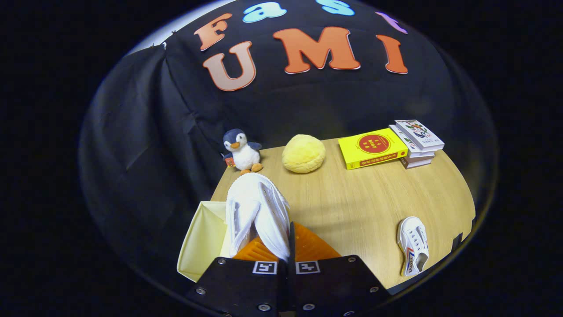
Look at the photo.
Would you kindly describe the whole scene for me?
A wooden table holds a soft toy, a round yellow plush, some books or boxes and a white shoe, with an open cream box at the left. A black gripper reaches in from the bottom, with a white item at its fingers. Behind the table hangs a dark cloth with large colourful letters on it.
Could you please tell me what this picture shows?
It is a fisheye view from a gripper over a wooden table with several objects on it, in front of a dark cloth backdrop.
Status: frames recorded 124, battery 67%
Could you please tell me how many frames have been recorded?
124 frames have been recorded.
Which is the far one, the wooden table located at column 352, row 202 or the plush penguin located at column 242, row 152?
The plush penguin
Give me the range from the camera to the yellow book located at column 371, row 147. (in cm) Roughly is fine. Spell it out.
Forty-eight centimetres
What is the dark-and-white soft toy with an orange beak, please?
A plush penguin
